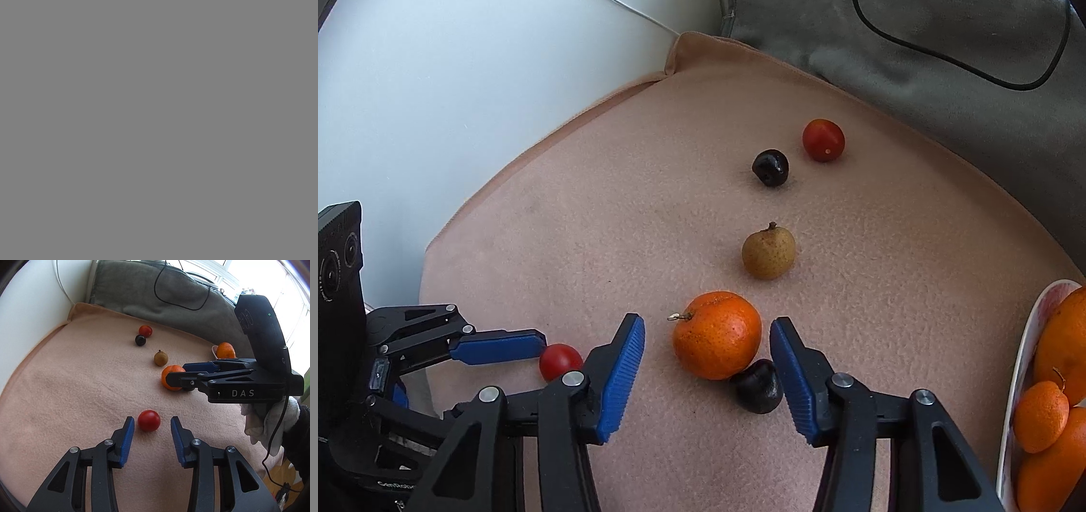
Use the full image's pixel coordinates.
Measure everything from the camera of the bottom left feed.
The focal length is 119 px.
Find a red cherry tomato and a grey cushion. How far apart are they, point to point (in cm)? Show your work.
Red cherry tomato: pixel (148, 420), depth ≈ 12.3 cm
Grey cushion: pixel (129, 292), depth ≈ 25.5 cm
Offset in the image plane ≈ 31.7 cm
Depth offset = 25.5 - 12.3 = 13.2 cm
Straight-line distance = sqrt(offset in the image plane^2 + depth offset^2) = sqrt(31.7^2 + 13.2^2) = 34.3 cm
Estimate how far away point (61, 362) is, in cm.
14.8
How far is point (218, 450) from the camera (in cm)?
6.6
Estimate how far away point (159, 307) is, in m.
0.287
